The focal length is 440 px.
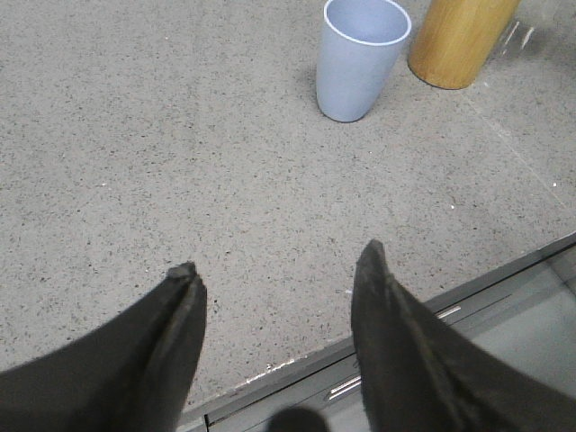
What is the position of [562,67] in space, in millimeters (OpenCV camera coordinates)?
(340, -160, 552)

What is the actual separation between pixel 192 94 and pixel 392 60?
0.20 meters

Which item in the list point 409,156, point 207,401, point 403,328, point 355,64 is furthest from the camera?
point 409,156

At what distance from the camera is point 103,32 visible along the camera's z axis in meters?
0.50

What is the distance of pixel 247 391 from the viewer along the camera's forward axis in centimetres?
32.2

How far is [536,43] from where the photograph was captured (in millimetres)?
575

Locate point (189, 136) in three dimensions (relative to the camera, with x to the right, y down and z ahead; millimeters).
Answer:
(-96, -58, 427)

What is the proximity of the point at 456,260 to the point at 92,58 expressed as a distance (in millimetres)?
418

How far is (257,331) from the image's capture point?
32.6cm

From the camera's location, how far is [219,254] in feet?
1.18

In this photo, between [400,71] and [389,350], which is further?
[400,71]

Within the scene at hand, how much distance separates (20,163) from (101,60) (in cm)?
14.8

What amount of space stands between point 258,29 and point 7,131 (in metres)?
0.29

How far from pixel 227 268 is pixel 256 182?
0.293ft

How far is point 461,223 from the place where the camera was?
0.40 meters

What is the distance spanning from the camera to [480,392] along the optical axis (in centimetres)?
6.6

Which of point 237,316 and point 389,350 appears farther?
point 237,316

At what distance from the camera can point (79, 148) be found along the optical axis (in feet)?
1.33

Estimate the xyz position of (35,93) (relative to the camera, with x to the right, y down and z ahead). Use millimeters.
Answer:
(-249, -101, 438)

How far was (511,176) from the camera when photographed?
17.27 inches

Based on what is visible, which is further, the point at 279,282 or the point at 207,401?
the point at 279,282

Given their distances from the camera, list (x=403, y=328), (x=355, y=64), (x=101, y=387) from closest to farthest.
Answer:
(x=101, y=387), (x=403, y=328), (x=355, y=64)

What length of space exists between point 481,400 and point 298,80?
45.2 cm
